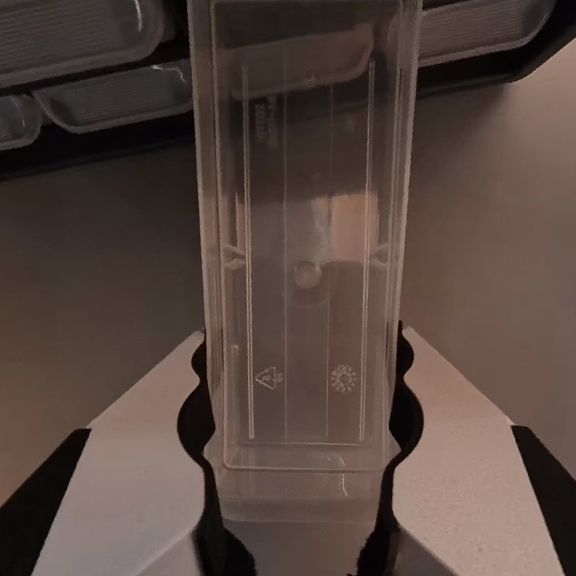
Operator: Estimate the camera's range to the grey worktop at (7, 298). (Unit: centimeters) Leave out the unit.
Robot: 23.3
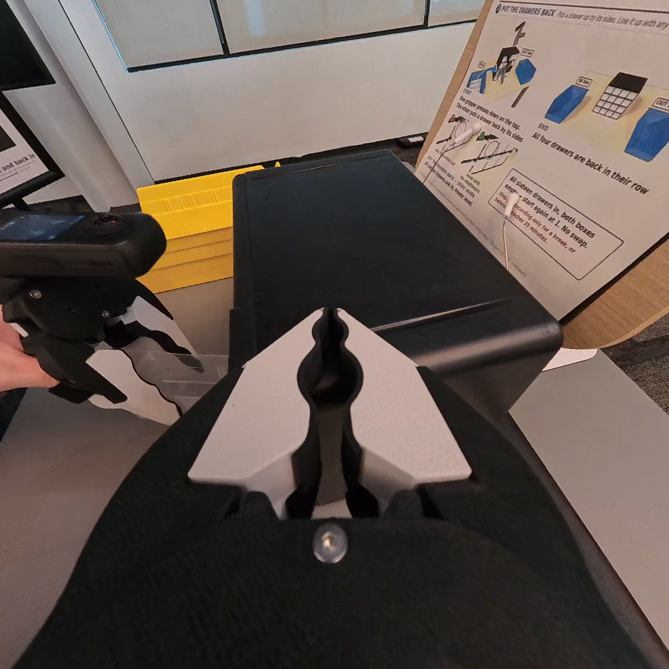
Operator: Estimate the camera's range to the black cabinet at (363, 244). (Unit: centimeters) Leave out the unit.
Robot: 19.8
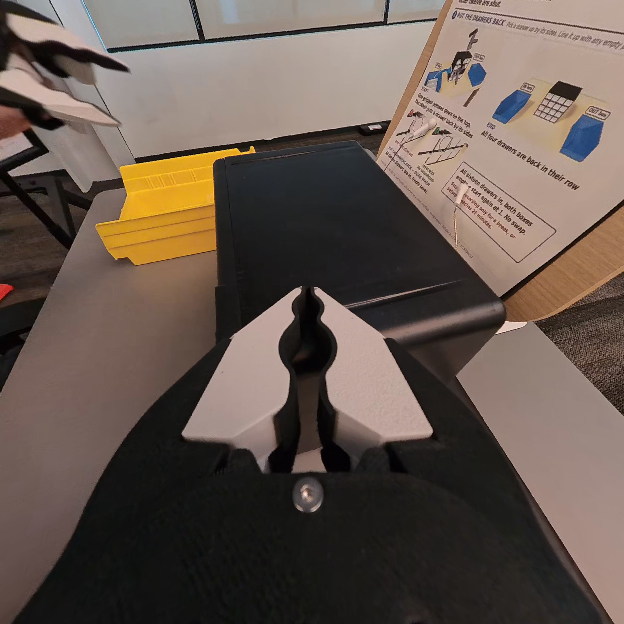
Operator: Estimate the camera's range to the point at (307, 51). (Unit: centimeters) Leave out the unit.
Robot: 221.7
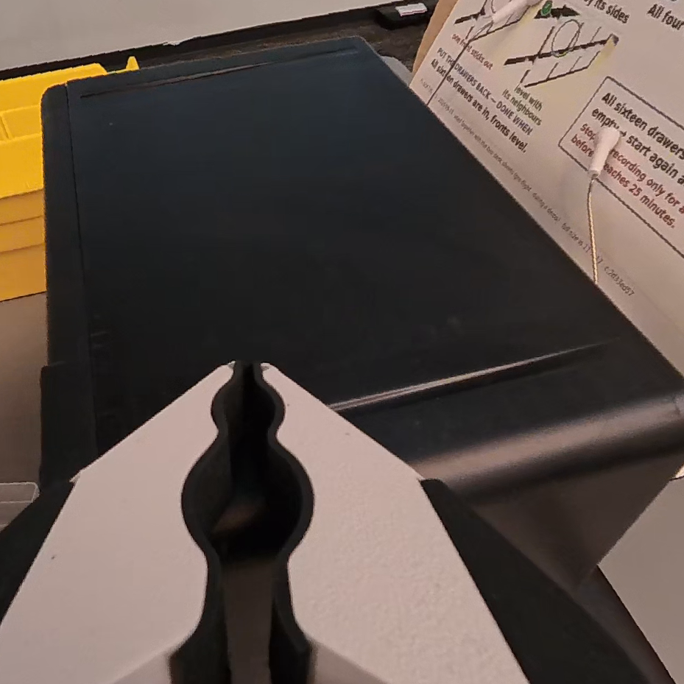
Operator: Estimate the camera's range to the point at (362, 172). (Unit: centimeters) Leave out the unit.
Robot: 23.2
